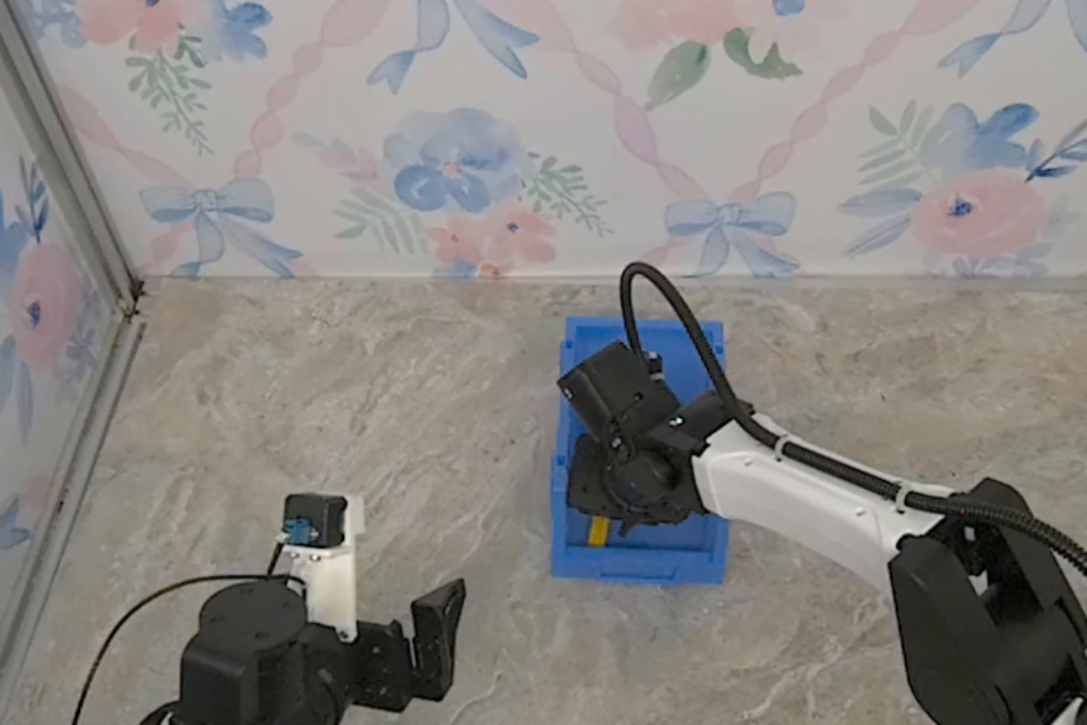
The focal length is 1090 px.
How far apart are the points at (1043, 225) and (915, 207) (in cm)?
14.9
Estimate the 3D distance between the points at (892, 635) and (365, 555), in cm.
48.2
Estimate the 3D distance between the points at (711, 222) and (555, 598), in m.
0.467
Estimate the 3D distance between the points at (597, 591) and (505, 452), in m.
0.181
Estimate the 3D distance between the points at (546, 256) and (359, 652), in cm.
64.4
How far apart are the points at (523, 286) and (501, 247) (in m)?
0.050
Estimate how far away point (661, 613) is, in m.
0.975
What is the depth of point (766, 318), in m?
1.196
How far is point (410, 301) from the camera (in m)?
1.214
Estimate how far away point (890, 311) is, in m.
1.207
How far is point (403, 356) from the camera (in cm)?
116.1
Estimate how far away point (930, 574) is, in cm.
58.2
